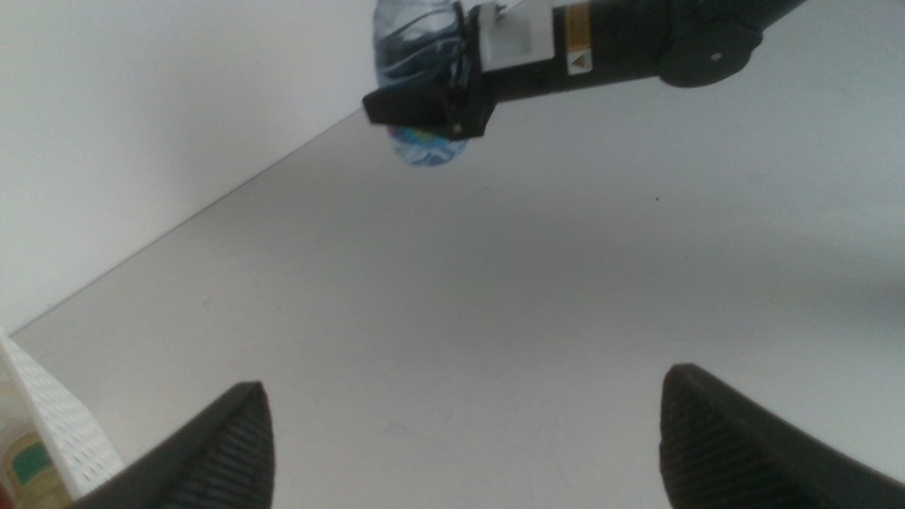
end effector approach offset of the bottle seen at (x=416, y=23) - 13.2in.
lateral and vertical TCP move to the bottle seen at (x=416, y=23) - Left by 1.1in; up by 2.5in.
